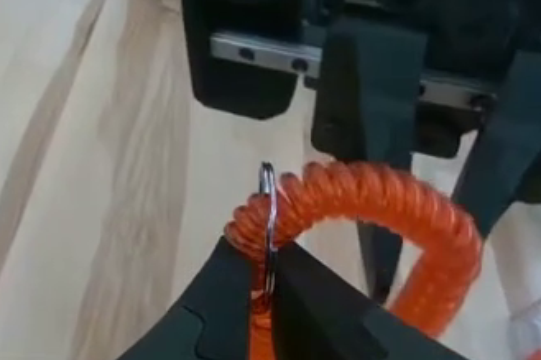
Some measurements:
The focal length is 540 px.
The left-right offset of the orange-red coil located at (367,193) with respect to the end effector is 19 mm to the right.
